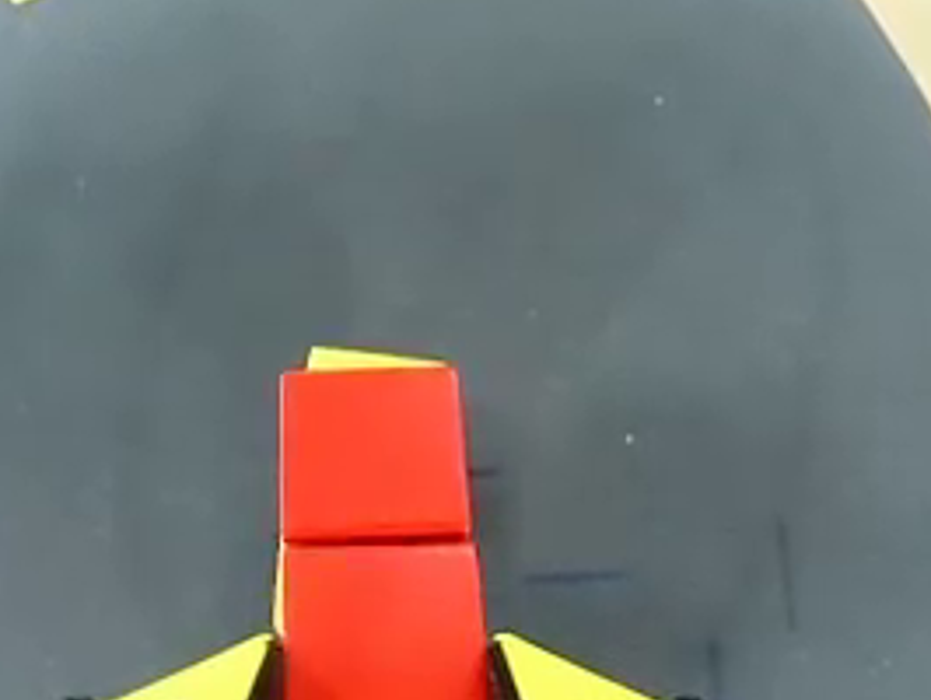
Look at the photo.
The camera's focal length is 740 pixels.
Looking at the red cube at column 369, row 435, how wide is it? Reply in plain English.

The width of the red cube at column 369, row 435 is 1.1 in.

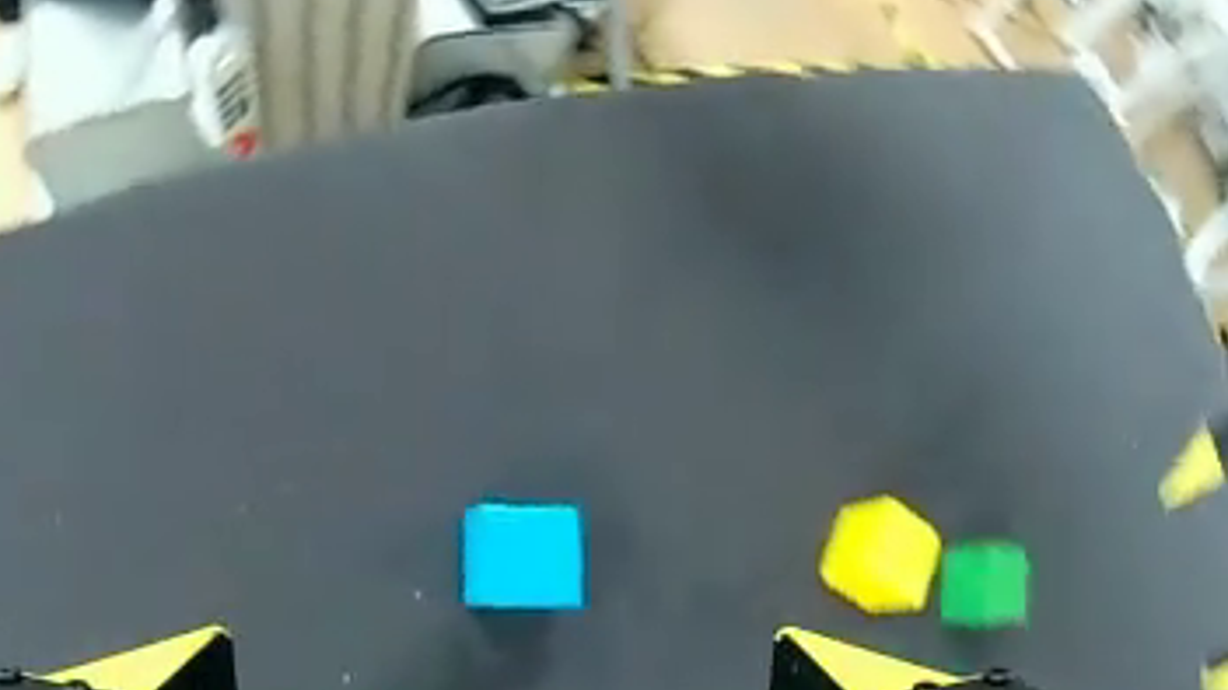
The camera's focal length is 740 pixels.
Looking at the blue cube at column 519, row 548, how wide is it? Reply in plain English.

The width of the blue cube at column 519, row 548 is 1.4 in.

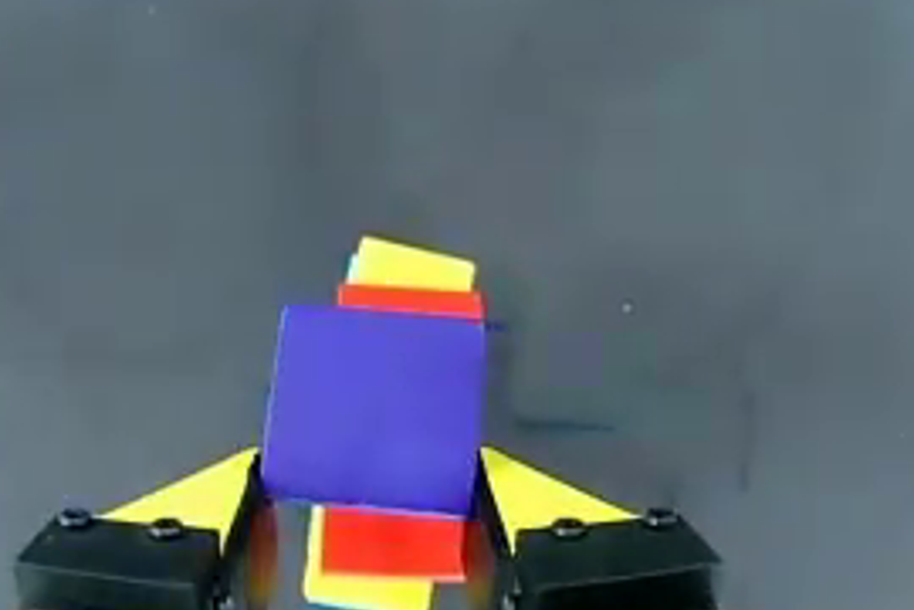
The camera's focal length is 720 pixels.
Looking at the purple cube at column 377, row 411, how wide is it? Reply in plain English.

The width of the purple cube at column 377, row 411 is 1.2 in.

